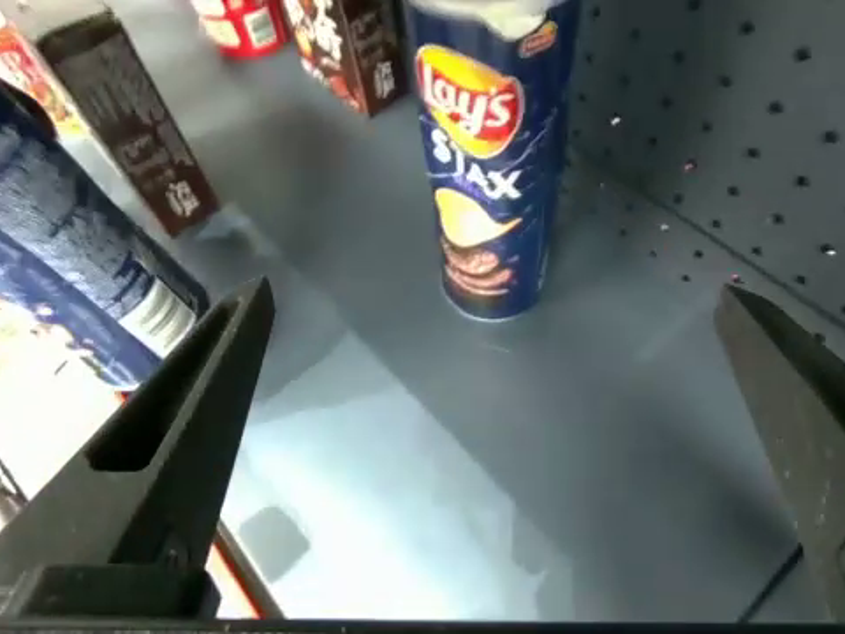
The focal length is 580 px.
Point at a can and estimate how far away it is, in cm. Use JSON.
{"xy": [492, 62], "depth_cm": 20.3}
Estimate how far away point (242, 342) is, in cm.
10.5
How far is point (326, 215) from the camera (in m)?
0.423
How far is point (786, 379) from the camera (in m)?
0.096
